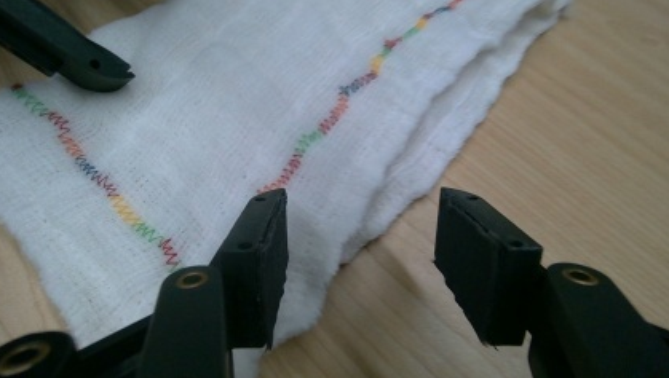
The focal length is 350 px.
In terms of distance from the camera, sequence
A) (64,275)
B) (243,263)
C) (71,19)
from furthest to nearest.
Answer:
(71,19) > (64,275) > (243,263)

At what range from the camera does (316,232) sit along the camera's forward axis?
0.331ft

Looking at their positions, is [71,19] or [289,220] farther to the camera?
[71,19]

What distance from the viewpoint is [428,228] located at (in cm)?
12.9

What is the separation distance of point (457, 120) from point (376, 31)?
55 millimetres

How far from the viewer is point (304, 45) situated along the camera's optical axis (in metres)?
0.150

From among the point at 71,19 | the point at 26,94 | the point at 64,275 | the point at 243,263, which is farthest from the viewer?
the point at 71,19

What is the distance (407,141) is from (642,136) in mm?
116

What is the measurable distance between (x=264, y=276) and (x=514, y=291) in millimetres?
48

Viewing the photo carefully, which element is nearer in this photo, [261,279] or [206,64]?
[261,279]

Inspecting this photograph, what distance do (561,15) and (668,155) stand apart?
0.096 m

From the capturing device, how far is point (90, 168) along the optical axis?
4.15 inches

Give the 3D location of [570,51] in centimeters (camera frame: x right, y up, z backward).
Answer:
(12.5, 7.3, -18.2)

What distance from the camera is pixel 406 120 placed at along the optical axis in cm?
13.7

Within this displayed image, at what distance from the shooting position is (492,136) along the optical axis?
15.1 cm

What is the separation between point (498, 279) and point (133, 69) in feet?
0.459

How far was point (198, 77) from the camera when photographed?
130mm

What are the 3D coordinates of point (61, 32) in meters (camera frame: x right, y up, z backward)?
(-0.089, 0.051, -0.112)

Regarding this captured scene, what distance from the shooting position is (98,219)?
3.88 inches

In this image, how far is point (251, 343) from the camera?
2.68 inches

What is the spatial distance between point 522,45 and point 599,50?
4.6 centimetres

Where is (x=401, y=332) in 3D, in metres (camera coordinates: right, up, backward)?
(0.022, -0.046, -0.111)

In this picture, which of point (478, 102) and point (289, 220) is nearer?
point (289, 220)
